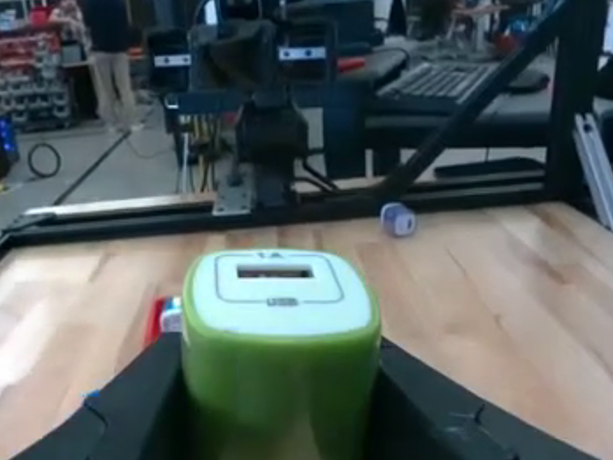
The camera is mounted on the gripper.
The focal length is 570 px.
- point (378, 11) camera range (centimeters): 135.9
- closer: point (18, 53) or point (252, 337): point (252, 337)
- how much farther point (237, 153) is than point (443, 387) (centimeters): 64.4
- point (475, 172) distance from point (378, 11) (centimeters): 65.6
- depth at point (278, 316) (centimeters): 8.4
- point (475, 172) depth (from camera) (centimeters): 86.0
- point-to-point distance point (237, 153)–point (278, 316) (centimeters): 65.8
